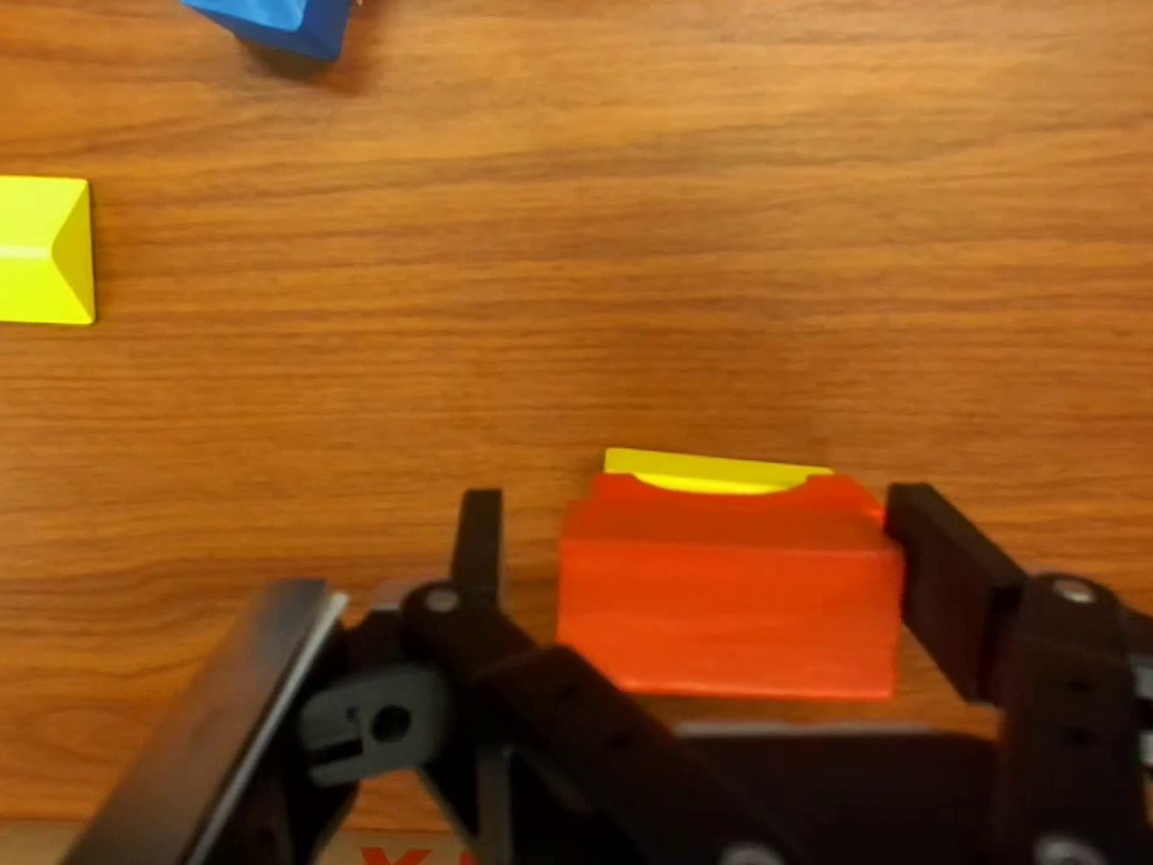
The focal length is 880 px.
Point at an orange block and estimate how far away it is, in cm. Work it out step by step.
Pixel: (727, 590)
Edge pixels: (560, 581), (901, 589)
Span in pixels = sqrt((901 - 560)**2 + (589 - 581)**2) = 341 px
Actual span ~ 6.1 cm
Distance = focal length * actual span / span in pixels = 880 * 6.1 / 341 = 15.7 cm
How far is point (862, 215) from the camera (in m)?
0.233
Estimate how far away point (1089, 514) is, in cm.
24.3
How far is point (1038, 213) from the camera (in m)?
0.230
